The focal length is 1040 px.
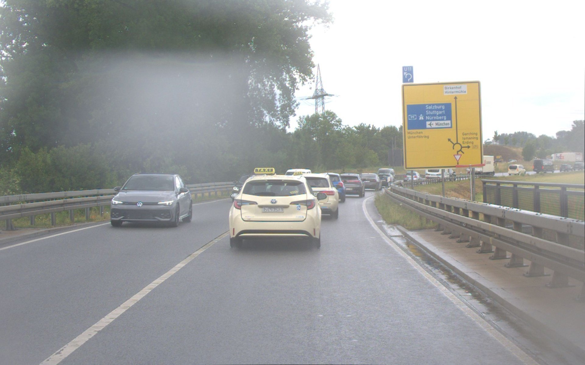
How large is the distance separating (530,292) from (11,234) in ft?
46.4

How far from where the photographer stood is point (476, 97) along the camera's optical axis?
5404 centimetres

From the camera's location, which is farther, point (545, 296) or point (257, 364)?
point (545, 296)

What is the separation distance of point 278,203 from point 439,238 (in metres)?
4.84

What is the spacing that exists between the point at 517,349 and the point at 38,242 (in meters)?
14.6

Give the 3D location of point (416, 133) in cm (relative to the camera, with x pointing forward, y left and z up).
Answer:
(5443, -658, 232)

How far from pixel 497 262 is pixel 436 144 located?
38.4 metres

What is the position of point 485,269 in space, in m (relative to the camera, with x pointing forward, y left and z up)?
(15.54, -2.90, -1.34)

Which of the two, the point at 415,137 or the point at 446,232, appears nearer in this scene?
the point at 446,232

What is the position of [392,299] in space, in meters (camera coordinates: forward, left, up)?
(12.51, -1.22, -1.44)

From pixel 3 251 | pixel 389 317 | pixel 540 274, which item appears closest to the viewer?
pixel 389 317

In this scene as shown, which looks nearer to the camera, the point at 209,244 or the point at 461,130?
the point at 209,244

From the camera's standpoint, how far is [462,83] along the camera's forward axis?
177 ft

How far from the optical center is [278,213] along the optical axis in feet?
63.0

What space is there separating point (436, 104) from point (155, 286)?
41.8 metres

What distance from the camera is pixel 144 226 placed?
28425 mm

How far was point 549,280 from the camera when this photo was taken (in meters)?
13.5

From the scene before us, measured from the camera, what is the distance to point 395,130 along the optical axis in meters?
54.5

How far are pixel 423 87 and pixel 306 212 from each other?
119 feet

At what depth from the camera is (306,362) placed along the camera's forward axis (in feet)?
27.5

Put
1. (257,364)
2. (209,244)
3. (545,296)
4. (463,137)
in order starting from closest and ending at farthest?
(257,364)
(545,296)
(209,244)
(463,137)

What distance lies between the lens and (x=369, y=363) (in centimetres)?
844

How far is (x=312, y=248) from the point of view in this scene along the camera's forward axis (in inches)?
814
